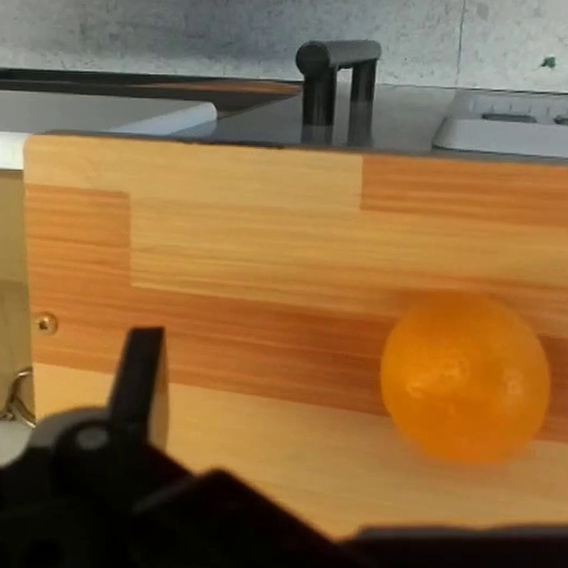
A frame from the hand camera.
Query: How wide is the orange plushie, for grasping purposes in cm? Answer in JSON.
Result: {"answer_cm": 4.6}
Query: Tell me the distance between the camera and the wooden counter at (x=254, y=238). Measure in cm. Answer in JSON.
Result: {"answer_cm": 23.4}
